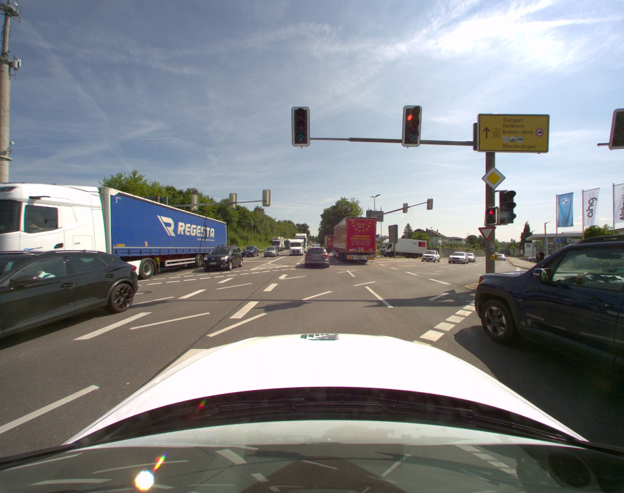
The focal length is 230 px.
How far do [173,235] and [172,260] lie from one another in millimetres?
1709

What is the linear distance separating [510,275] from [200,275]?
13216 mm

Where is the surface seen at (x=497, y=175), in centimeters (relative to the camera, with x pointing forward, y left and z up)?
(828, -641, 245)

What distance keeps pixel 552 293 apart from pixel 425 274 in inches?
423

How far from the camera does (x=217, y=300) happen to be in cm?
664

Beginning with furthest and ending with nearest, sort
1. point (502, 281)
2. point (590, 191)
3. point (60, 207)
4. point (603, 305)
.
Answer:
point (590, 191) → point (60, 207) → point (502, 281) → point (603, 305)

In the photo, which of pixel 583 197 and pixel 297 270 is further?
pixel 583 197

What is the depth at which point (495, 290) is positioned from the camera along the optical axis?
3679mm

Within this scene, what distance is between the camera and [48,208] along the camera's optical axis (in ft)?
24.7

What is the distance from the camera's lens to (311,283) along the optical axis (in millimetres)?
9534

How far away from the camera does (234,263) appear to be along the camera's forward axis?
16066 mm

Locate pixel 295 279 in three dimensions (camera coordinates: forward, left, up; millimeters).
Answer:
(10561, 933, -1531)

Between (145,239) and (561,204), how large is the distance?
38.7 metres

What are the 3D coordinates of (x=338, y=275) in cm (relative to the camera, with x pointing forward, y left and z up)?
(1226, -116, -155)

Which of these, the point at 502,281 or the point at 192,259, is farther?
the point at 192,259

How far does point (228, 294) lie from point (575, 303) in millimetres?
7578

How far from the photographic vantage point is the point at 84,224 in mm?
8680

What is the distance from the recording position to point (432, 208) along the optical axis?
73.0 ft

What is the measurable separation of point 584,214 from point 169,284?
37.1 m

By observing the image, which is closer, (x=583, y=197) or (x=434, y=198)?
(x=434, y=198)

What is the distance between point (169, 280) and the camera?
1098 cm

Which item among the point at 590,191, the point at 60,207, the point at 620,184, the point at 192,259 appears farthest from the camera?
the point at 590,191

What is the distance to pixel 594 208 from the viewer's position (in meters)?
23.1
